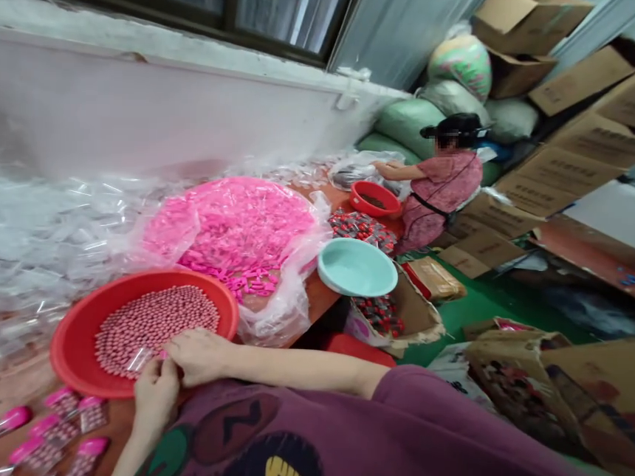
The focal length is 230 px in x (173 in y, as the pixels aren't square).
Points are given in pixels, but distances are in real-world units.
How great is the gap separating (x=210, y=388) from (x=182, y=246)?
0.429 m

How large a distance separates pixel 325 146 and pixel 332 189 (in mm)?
460

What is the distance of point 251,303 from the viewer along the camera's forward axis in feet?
2.332

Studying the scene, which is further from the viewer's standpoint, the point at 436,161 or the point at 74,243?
the point at 436,161

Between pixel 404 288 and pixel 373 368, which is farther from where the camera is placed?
pixel 404 288

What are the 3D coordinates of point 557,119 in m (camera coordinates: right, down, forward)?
(2.169, -1.427, 2.208)

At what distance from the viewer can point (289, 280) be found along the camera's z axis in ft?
2.279

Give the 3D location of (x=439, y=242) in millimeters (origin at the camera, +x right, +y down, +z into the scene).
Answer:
(1265, 56, 2490)

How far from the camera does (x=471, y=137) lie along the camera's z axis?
1.111 m

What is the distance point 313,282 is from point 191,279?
1.297 ft

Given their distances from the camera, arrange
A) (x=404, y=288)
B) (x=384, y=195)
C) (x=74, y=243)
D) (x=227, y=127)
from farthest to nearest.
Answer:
(x=384, y=195) → (x=404, y=288) → (x=227, y=127) → (x=74, y=243)

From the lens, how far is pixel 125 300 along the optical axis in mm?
561

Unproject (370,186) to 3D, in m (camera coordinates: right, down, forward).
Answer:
(0.302, -0.395, 1.351)

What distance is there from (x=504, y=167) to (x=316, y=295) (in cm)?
282.5

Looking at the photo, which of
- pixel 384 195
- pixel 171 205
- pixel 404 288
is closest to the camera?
pixel 171 205

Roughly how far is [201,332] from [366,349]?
31.20 inches

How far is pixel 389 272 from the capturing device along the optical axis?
2.900 feet

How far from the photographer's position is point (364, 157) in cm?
150.9

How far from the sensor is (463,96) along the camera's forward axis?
155.4 centimetres

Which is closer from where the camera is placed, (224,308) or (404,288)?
(224,308)

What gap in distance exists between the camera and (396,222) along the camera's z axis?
135.4 centimetres

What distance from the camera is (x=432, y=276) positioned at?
147.4 cm

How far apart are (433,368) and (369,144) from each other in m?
2.144
